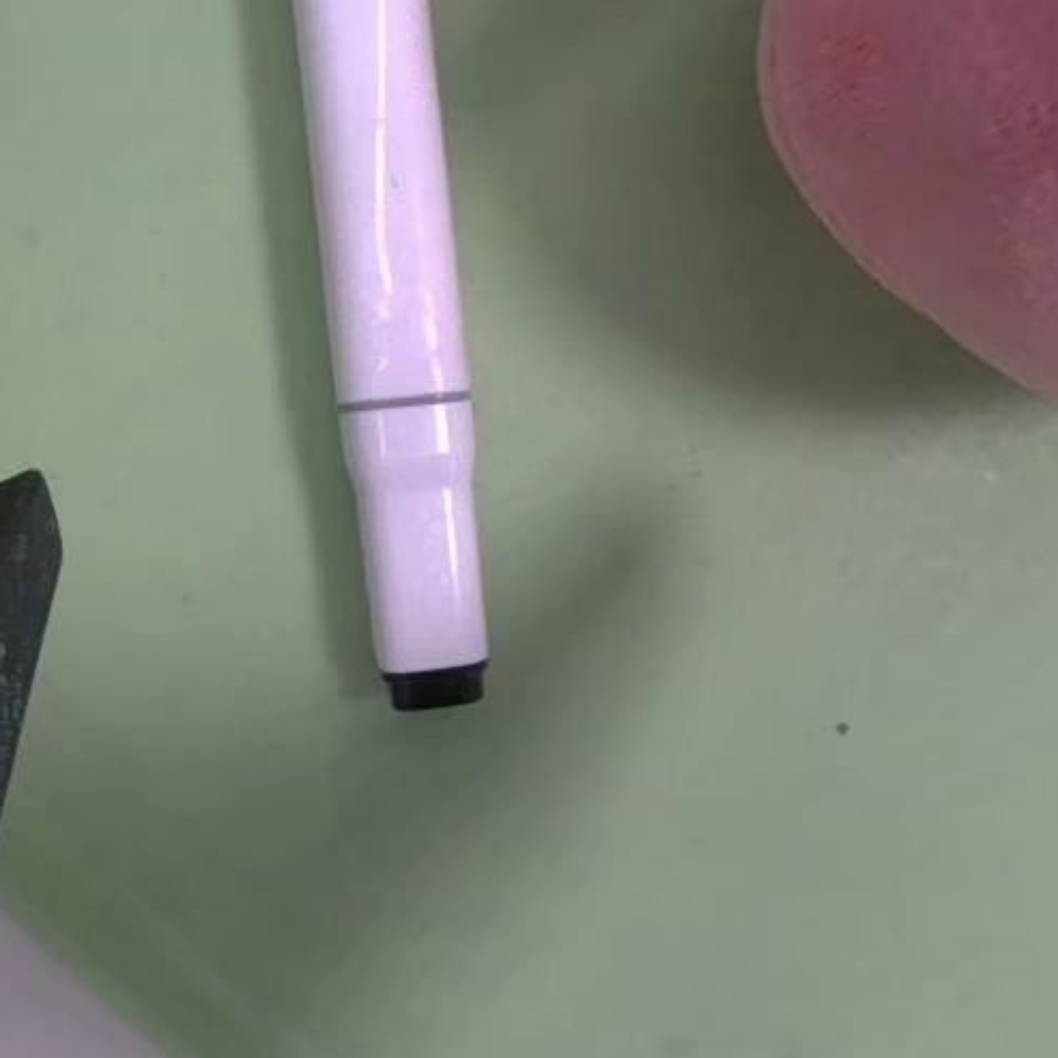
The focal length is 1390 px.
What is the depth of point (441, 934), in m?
0.184
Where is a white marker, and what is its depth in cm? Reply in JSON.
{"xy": [375, 138], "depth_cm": 16.0}
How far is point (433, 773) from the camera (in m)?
0.182
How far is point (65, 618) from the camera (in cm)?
17.7
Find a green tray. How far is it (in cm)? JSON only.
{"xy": [699, 970], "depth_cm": 18.7}
